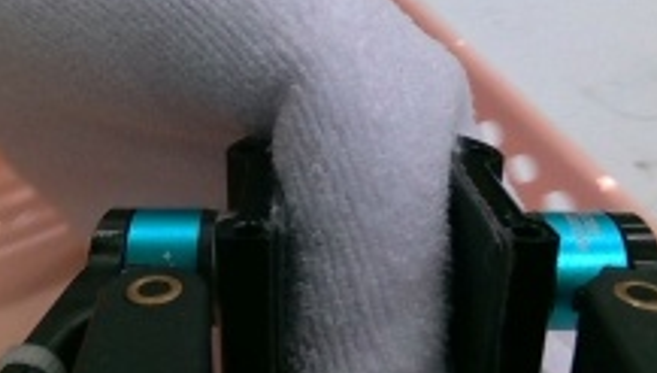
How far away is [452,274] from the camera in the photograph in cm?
8.7

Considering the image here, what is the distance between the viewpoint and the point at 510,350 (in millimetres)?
77

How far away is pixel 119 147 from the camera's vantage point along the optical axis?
0.11 m

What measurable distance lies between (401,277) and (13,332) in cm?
16.8

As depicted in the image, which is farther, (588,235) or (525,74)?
(525,74)

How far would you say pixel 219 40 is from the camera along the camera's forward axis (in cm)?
8.6

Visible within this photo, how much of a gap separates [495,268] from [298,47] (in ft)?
0.12

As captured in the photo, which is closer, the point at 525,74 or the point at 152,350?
the point at 152,350

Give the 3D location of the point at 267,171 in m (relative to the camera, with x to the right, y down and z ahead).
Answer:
(-0.008, -0.002, 0.086)

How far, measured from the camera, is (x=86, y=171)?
12.1cm

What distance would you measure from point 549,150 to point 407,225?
0.13 m

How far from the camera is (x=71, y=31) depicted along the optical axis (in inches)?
3.51

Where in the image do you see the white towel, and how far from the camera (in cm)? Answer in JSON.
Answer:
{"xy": [168, 19], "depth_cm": 8.6}

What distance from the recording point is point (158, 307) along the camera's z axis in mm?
66

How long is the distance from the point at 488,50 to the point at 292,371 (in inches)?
11.95

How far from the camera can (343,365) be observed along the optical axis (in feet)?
0.26

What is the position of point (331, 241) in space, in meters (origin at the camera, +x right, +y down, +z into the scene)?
(0.000, 0.007, 0.081)
